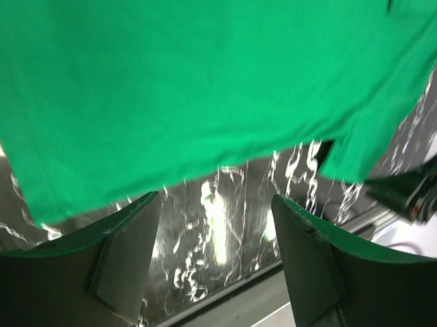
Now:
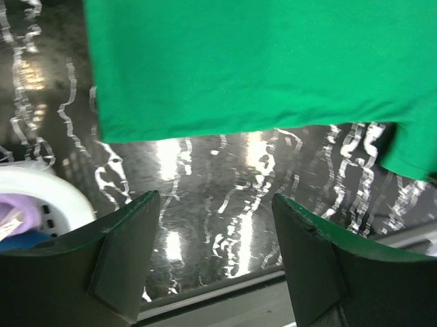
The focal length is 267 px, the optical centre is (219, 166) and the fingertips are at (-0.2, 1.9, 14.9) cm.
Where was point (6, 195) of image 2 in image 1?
out of view
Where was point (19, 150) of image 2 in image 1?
out of view
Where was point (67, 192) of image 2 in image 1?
out of view
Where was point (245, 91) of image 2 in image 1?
[180, 144]
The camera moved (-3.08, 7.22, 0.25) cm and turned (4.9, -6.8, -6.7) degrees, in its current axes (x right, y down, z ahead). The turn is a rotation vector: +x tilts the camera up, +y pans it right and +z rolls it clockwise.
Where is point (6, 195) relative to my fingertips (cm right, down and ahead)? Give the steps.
Same point in image 1: out of view, so can't triangulate
Depth by eye: about 17.6 cm
Right of the camera: about -14.3 cm
Down from the camera: about 2.0 cm
Offset = (right, down, depth) - fingertips = (-14.3, 2.0, 17.6) - (-0.2, 1.9, 14.9) = (-14.1, 0.1, 2.7) cm
Between the fingers? no
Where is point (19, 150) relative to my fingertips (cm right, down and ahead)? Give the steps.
Same point in image 1: out of view, so can't triangulate
Depth by eye: about 21.2 cm
Right of the camera: about -16.1 cm
Down from the camera: about -1.3 cm
Offset = (right, down, depth) - fingertips = (-16.1, -1.3, 21.2) - (-0.2, 1.9, 14.9) = (-15.9, -3.2, 6.3) cm
Between the fingers? no
